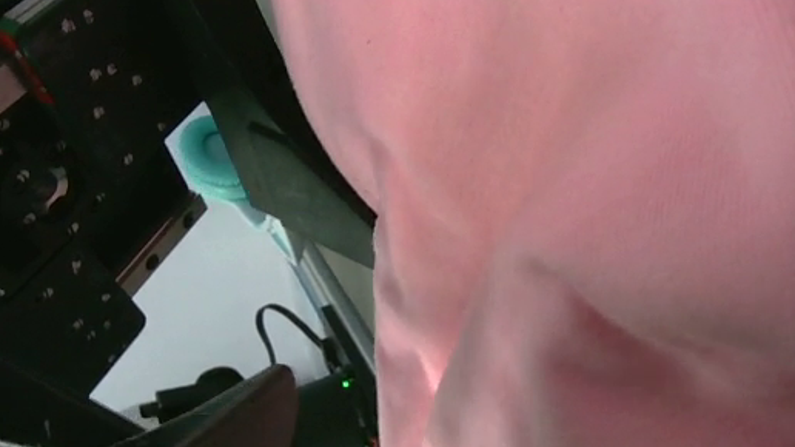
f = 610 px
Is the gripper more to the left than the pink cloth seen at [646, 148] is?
Yes.
